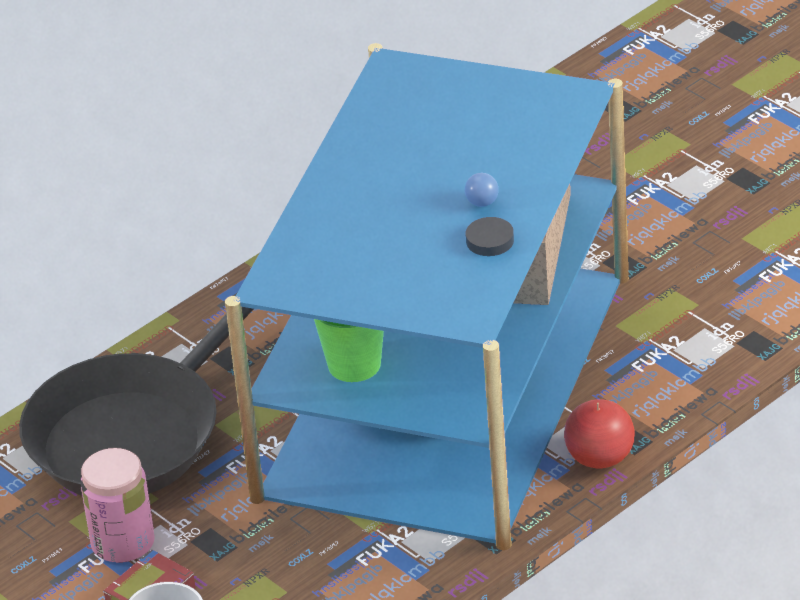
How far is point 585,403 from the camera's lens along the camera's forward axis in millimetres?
4311

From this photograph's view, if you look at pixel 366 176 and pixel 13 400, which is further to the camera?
pixel 13 400

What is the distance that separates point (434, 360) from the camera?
425.7 cm

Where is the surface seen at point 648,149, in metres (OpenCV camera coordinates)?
(0.329, -0.199, 4.792)

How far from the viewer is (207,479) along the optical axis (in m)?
4.36

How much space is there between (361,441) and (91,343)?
1.50m

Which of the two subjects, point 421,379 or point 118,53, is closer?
point 421,379

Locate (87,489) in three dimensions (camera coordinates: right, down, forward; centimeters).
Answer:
(-36.2, 22.0, 420.1)

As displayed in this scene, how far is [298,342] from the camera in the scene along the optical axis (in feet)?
14.10

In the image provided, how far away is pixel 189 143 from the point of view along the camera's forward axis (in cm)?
619.8

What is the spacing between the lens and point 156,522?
14.130ft

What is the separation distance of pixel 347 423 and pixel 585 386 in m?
0.30

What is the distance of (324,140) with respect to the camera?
4.34 metres

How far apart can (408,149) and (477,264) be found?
235 mm

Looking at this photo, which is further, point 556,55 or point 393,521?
point 556,55

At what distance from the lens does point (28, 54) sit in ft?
21.09

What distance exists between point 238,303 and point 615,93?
579 millimetres
